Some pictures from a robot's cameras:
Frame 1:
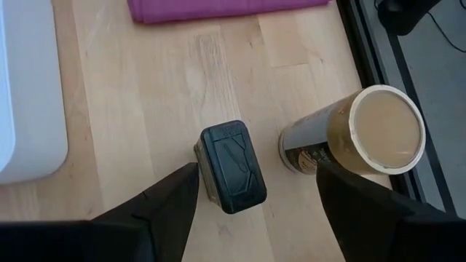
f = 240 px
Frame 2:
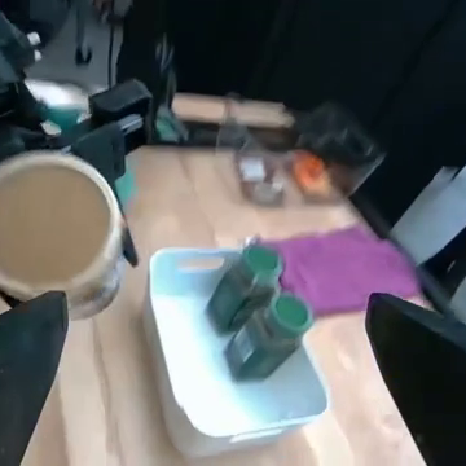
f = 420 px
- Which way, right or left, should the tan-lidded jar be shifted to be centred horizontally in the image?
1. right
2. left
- 1.
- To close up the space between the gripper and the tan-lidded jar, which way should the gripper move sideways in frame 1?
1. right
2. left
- 1.
